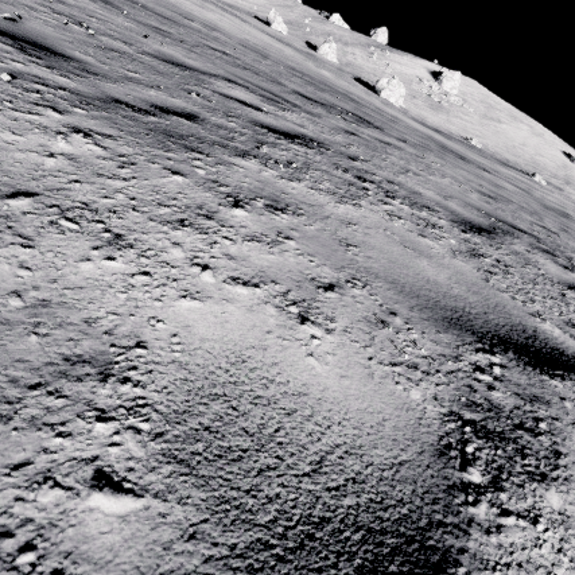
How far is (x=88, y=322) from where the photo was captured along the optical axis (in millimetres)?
1158

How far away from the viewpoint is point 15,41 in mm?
3067

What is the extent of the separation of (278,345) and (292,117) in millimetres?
4753

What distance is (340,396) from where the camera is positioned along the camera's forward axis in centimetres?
129

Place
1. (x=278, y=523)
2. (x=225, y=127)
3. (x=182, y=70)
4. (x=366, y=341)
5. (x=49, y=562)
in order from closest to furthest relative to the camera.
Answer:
(x=49, y=562)
(x=278, y=523)
(x=366, y=341)
(x=225, y=127)
(x=182, y=70)

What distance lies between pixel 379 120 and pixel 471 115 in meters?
52.9

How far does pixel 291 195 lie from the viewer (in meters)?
2.55

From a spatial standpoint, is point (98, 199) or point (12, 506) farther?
point (98, 199)

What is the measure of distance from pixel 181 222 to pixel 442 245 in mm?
2087

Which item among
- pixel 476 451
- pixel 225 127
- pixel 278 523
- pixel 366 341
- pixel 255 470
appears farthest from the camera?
pixel 225 127

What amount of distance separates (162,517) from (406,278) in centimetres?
168

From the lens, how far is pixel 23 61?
2.70m

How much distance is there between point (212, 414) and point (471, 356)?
1.18 metres

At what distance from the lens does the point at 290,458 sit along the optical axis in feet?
3.49

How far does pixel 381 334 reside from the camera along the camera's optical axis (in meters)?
1.64

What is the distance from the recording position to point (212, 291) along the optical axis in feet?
4.77

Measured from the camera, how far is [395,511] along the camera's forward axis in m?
1.06

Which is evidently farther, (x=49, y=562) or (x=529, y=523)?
(x=529, y=523)

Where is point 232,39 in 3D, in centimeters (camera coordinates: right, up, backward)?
(-168, 762, -1271)

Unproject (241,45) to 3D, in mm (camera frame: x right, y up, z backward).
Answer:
(-1368, 7352, -12539)

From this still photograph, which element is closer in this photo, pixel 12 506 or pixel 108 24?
pixel 12 506

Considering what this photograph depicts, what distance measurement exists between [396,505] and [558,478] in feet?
2.18

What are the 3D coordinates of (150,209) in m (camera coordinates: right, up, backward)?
(-0.54, 0.32, -1.72)
